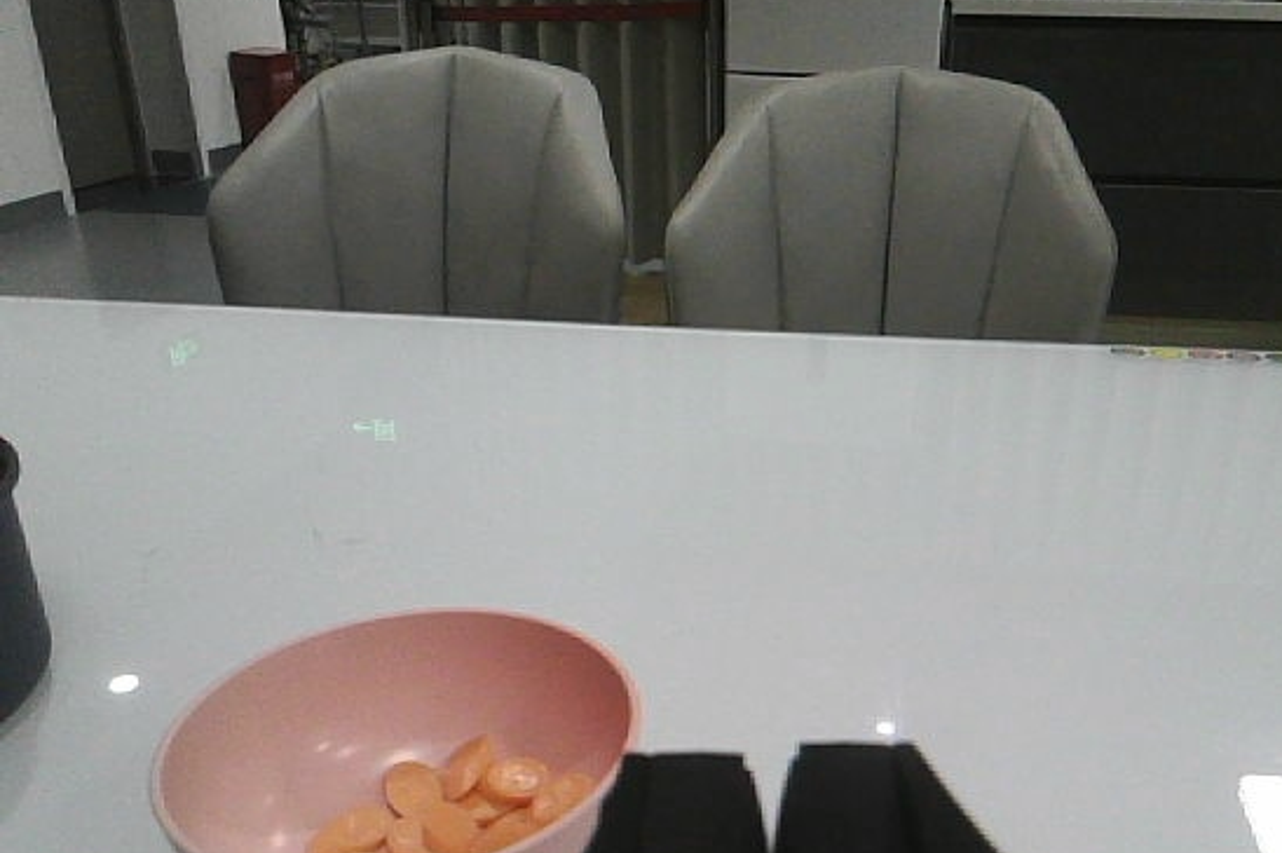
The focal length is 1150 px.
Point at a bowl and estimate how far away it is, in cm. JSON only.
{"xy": [294, 739], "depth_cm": 37.1}
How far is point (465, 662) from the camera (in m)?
0.393
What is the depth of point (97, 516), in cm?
59.0
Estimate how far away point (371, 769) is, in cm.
38.2
